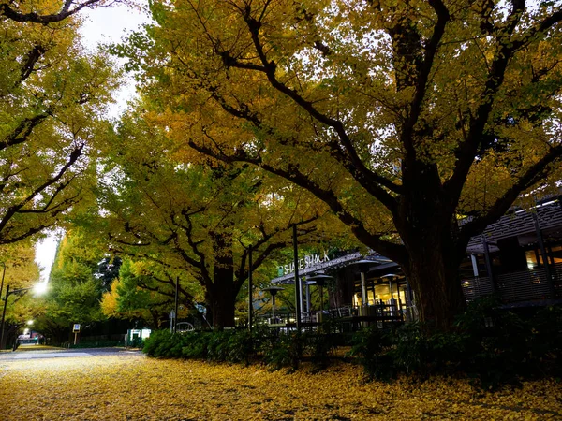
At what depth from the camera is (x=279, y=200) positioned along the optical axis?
13.9 meters

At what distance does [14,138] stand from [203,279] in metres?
7.53

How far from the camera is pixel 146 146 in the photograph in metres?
12.4

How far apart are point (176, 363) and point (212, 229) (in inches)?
180

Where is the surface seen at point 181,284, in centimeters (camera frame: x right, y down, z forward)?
(-642, 479, 2478)

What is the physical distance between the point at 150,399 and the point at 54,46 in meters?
9.50

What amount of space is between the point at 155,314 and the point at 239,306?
23.3 feet

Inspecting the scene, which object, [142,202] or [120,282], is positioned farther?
[120,282]

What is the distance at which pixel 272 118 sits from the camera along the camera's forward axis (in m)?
7.75

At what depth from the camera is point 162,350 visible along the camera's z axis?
15.2m

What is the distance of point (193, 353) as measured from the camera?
12836 mm

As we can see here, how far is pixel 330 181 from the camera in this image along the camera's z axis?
839 centimetres

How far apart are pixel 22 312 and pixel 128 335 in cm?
1175

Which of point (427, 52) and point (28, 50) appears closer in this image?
point (427, 52)

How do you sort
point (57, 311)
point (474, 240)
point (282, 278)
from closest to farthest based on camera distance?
point (474, 240)
point (282, 278)
point (57, 311)

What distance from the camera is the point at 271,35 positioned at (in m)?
6.32

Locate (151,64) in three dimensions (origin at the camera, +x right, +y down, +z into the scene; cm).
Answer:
(-249, -282, 739)

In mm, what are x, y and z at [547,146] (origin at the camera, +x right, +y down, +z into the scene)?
(5808, -1398, 8391)

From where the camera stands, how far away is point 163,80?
7.21 meters

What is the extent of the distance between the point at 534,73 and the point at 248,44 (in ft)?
18.2

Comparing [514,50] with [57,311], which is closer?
[514,50]

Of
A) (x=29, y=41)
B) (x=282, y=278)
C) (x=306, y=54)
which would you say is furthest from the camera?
(x=282, y=278)

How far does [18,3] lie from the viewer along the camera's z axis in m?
8.24
